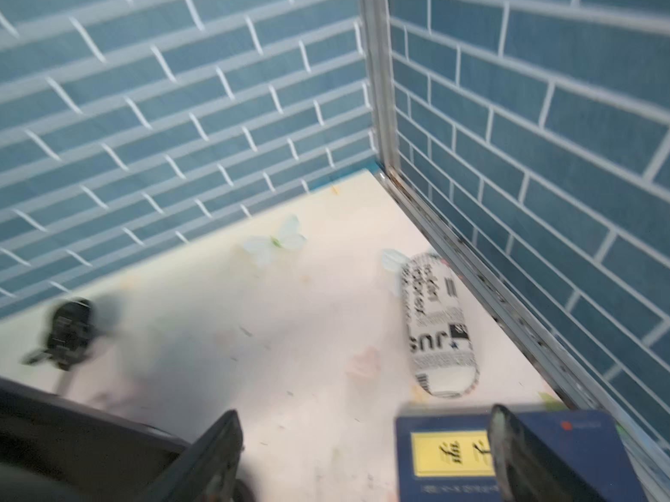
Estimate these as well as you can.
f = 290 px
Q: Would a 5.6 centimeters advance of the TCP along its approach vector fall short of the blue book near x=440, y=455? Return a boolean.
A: True
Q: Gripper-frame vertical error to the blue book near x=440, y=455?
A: Down by 17.8 centimeters
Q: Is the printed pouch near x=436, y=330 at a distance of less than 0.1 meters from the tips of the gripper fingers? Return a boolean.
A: False
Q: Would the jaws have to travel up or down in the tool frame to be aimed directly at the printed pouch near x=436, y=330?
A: Down
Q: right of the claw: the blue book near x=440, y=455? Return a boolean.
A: True
